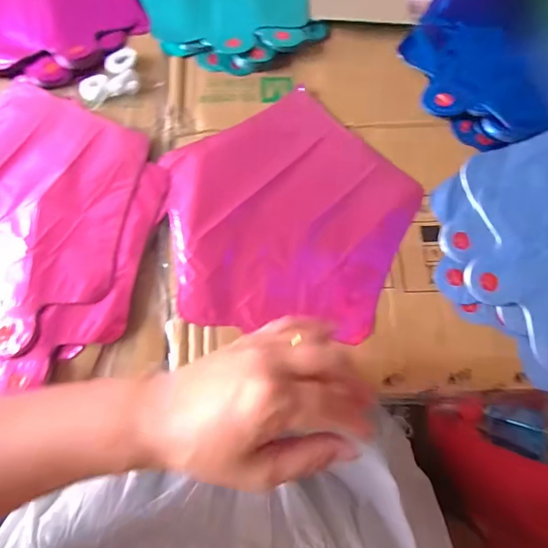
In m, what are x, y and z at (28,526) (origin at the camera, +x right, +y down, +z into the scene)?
(-0.196, 0.199, 0.309)

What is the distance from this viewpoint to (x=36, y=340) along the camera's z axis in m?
0.303

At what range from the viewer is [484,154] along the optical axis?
0.369m

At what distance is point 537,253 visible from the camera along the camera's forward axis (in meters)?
0.342

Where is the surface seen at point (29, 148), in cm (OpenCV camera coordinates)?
(-23.6, -12.1, 34.4)

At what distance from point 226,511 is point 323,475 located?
0.394 feet

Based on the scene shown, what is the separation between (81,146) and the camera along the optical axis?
34.6 centimetres

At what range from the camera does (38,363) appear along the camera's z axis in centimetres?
29.8

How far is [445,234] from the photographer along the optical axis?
35.4 centimetres

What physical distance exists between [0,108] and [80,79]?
87 millimetres

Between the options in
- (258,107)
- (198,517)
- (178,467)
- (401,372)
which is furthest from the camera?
(258,107)

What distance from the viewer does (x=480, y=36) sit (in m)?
0.388

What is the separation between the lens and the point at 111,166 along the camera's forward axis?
0.347m

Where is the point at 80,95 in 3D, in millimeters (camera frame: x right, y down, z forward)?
(-203, -187, 372)

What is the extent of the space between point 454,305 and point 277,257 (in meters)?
0.154

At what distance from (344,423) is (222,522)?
0.491 feet

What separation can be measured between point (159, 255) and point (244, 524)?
0.732 feet

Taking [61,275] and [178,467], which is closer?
[178,467]

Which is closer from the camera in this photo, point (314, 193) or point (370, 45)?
point (314, 193)

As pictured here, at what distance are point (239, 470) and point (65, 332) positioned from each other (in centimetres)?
19.1

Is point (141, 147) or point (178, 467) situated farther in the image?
point (141, 147)

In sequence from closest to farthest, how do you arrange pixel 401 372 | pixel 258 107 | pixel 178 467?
pixel 178 467
pixel 401 372
pixel 258 107

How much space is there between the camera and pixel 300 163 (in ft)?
1.190
